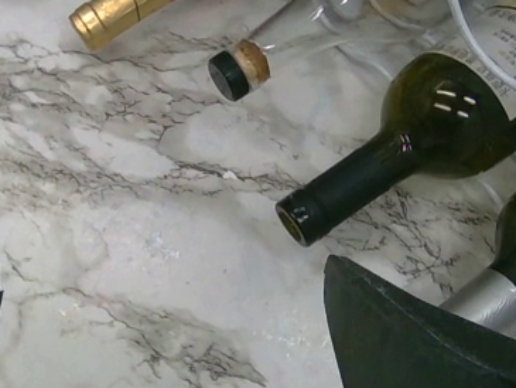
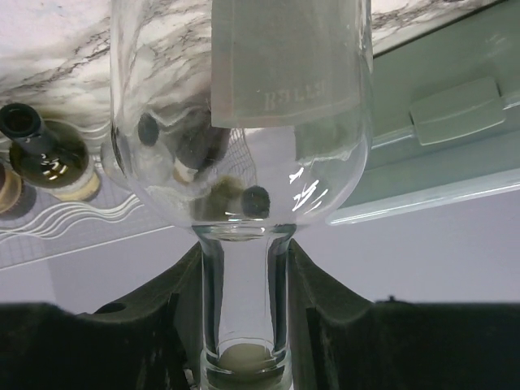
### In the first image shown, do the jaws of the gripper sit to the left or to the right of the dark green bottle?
left

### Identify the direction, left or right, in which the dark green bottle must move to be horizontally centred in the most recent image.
right

